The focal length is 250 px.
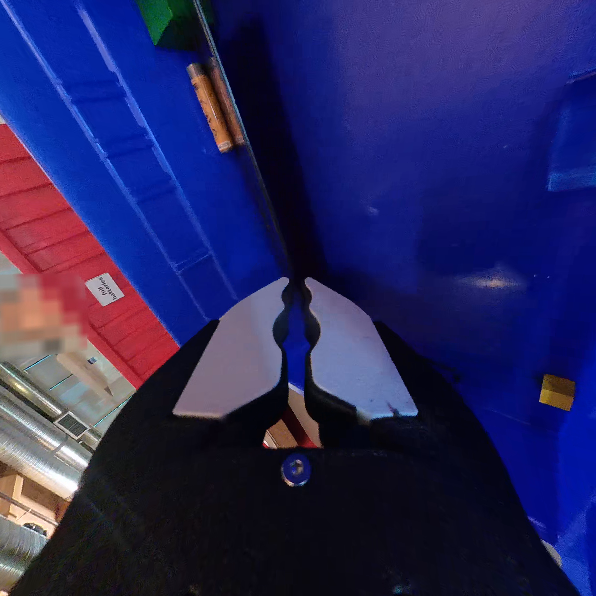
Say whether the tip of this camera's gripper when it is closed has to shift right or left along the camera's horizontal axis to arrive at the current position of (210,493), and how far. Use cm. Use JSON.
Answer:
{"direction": "left", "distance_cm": 1.6}

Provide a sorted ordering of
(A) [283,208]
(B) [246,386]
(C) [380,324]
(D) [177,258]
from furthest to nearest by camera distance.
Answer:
(A) [283,208] → (D) [177,258] → (C) [380,324] → (B) [246,386]

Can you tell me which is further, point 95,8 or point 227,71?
point 227,71

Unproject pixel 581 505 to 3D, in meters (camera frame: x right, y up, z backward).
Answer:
(0.123, -0.090, -0.108)

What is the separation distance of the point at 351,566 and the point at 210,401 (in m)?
0.044

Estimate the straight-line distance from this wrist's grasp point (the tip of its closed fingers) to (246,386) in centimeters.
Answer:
8.2

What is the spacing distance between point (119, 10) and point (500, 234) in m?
0.186

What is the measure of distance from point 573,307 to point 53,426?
695.0 cm

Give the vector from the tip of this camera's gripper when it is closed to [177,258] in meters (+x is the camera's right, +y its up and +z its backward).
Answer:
(-0.070, 0.014, -0.001)

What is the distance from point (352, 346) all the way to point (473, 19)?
0.107 m

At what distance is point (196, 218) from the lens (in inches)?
5.62

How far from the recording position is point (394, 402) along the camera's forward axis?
0.219 ft

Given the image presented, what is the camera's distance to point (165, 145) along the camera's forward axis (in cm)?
12.9

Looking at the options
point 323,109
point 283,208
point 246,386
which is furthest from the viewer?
point 283,208

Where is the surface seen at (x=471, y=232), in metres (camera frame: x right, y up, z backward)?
(0.075, 0.028, -0.108)

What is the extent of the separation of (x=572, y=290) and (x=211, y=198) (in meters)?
0.174

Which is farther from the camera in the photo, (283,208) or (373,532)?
(283,208)

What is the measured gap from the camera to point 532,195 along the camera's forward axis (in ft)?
0.292

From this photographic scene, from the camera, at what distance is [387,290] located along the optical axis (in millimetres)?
155

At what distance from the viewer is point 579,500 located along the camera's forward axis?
0.110 meters

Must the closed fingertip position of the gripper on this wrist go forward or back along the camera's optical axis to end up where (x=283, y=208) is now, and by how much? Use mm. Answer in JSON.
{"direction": "forward", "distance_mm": 24}

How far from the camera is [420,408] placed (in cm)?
6.6

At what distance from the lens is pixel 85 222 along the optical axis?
4.83 inches

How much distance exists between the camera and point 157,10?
10.9 centimetres

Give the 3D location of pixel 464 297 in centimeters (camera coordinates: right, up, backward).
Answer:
(8.4, 0.0, -12.6)

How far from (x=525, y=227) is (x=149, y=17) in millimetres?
184

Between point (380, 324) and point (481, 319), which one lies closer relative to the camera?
point (380, 324)
